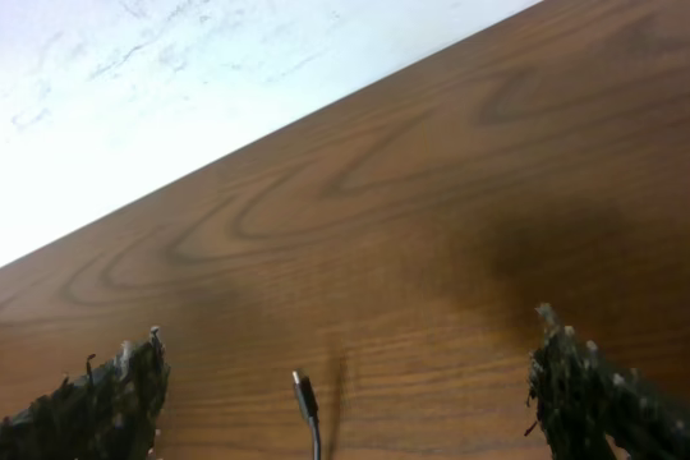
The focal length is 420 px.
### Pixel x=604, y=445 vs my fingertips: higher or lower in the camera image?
In the camera image, pixel x=604, y=445 appears lower than the fingertips.

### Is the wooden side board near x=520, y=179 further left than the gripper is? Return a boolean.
False

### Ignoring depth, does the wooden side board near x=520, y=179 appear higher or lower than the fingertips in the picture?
In the picture, the wooden side board near x=520, y=179 appears higher than the fingertips.

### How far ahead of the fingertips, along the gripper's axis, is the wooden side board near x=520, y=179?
About 18.2 cm along the axis.

